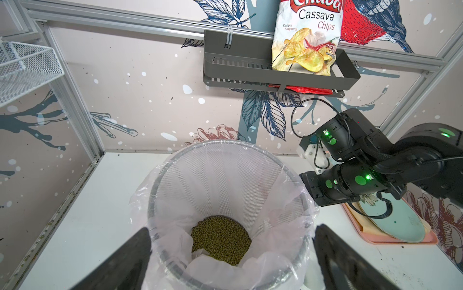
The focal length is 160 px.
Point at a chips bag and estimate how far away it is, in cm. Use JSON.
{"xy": [309, 20], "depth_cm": 39.3}
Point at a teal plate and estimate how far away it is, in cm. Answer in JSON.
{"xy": [402, 225], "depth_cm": 53.5}
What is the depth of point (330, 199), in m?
0.32
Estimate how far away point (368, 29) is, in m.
0.50
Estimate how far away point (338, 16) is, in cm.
39.9
